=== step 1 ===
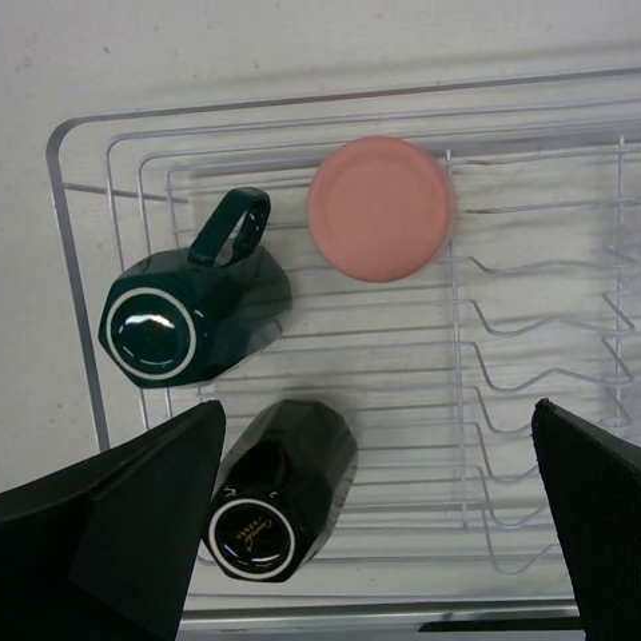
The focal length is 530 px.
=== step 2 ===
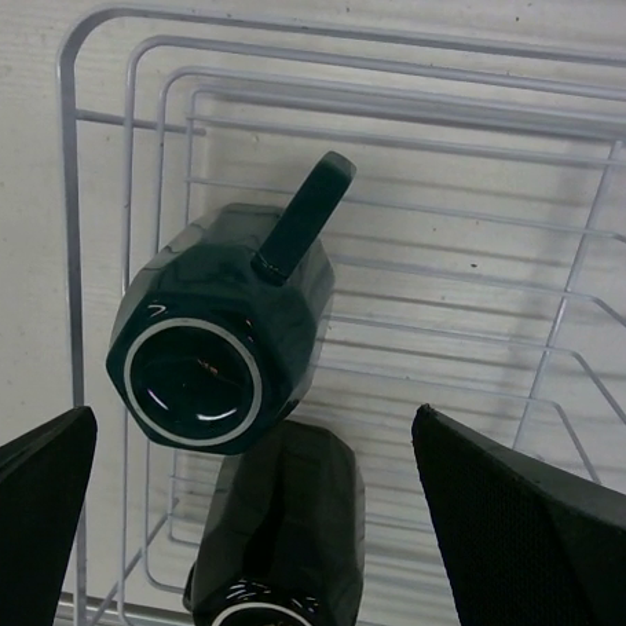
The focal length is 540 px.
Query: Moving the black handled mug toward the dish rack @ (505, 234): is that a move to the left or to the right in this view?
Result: right
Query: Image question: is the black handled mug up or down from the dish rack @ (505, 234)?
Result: down
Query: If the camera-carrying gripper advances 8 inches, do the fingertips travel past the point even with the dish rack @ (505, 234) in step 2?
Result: yep
